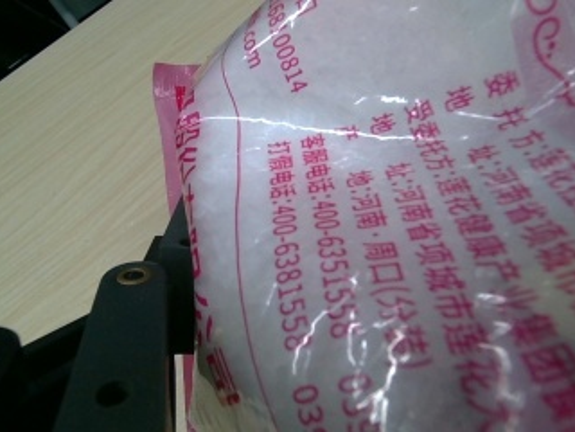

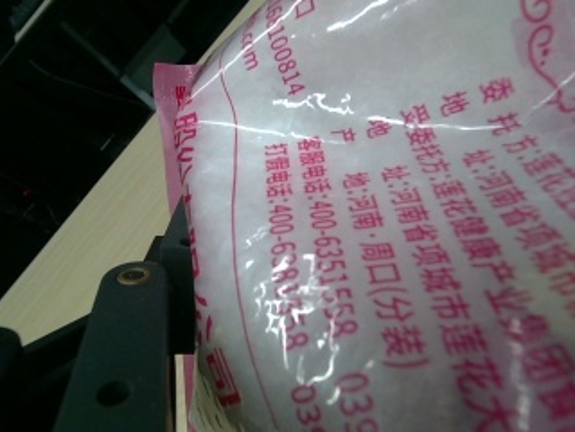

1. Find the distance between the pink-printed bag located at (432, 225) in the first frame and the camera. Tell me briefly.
I'd say 7.4 cm.
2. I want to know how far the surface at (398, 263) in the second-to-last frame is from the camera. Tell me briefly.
Close to 6.9 cm.
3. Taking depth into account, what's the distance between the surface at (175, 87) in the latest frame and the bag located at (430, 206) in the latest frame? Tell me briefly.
9.5 cm
